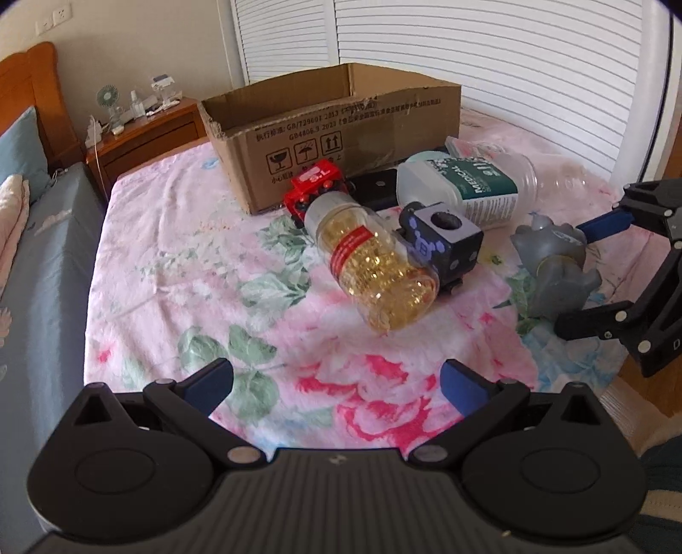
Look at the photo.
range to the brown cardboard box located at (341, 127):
245 mm
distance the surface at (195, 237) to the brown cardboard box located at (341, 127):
155 mm
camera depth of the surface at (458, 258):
159 mm
